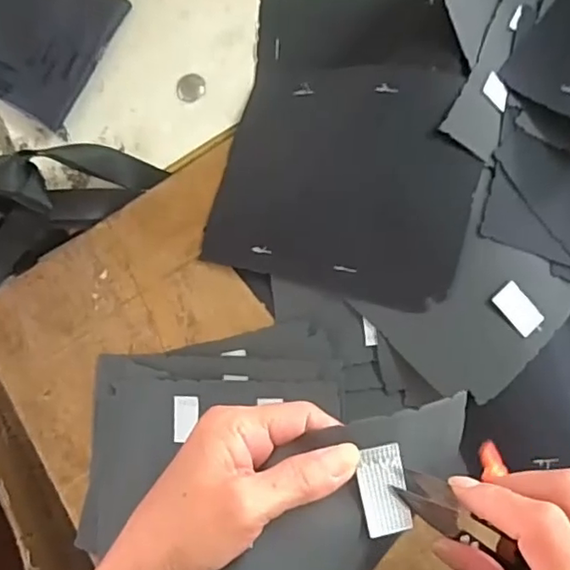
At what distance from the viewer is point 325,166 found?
458mm

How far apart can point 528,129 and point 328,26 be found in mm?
176

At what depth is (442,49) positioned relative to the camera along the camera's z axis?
45.8 cm

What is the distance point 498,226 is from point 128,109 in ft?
1.058

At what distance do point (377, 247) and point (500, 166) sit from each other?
0.102 m

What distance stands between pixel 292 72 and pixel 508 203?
0.203 m

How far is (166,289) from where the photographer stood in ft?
1.587

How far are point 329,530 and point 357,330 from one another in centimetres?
22.9

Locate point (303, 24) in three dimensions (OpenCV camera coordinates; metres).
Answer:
(0.012, -0.208, 0.514)

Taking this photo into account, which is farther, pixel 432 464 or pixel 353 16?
pixel 353 16

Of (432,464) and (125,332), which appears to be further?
(125,332)

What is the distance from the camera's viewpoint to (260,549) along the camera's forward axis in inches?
9.01

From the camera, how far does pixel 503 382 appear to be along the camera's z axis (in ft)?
1.374

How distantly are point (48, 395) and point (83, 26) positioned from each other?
32.3cm

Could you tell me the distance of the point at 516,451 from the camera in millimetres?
420

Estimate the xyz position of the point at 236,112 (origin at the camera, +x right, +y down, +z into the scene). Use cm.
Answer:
(-4.4, -14.1, 51.8)

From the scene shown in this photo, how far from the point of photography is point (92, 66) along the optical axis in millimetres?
528

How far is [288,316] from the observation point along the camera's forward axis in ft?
1.531

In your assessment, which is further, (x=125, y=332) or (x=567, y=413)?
(x=125, y=332)

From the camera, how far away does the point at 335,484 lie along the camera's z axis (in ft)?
0.774

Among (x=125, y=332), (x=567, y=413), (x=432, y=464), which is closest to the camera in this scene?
(x=432, y=464)

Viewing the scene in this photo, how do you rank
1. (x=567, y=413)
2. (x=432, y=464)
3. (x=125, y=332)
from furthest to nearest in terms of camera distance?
(x=125, y=332) → (x=567, y=413) → (x=432, y=464)

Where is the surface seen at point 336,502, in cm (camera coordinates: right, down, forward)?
(2.1, 9.4, 23.8)
